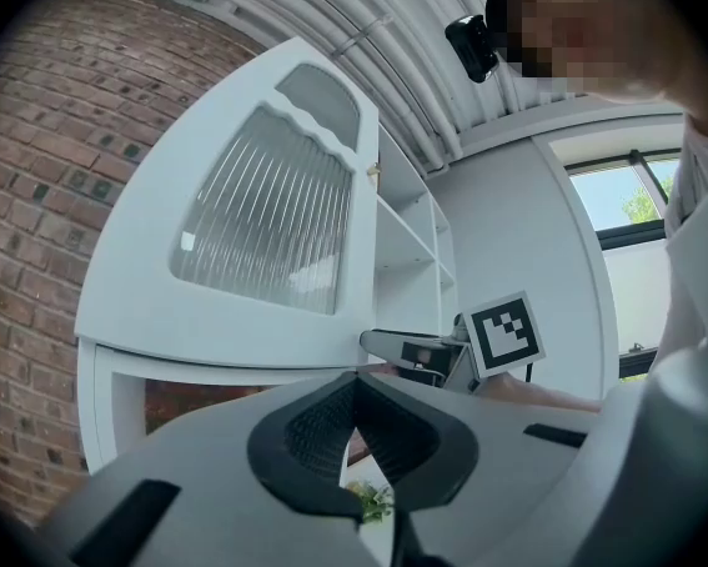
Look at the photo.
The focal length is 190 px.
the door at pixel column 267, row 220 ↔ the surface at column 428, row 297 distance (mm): 565
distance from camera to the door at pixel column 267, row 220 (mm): 182
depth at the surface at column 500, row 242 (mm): 994
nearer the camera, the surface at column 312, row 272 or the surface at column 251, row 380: surface at column 251, row 380
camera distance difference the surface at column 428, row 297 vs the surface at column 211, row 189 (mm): 477
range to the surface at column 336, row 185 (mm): 264
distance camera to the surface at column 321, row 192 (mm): 241
